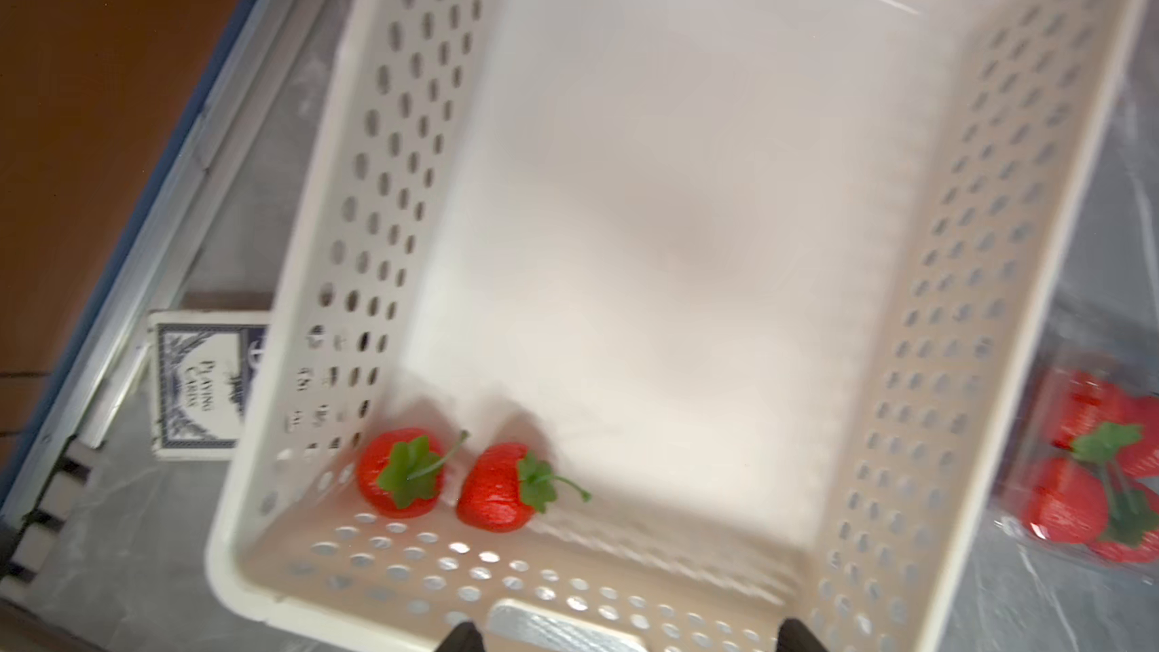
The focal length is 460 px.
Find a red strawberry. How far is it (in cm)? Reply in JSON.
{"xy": [1064, 511], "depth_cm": 21.6}
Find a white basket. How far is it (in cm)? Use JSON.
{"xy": [725, 274], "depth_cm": 23.7}
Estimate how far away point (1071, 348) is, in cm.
25.2
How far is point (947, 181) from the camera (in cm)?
22.7
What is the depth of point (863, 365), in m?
0.24
